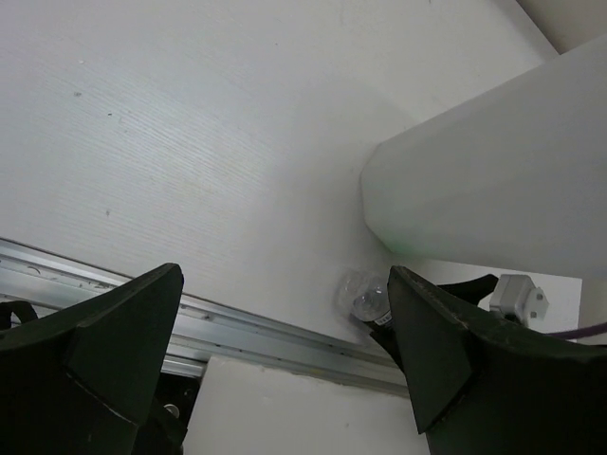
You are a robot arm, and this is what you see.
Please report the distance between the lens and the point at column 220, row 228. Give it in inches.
It's about 15 inches away.

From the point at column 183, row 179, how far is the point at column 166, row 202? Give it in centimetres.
I get 3 centimetres.

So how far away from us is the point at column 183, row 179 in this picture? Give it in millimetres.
That's 361 millimetres.

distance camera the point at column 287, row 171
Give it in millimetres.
I'd estimate 422 millimetres.

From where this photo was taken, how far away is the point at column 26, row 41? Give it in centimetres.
Roughly 30 centimetres.

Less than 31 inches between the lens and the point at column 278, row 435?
Yes

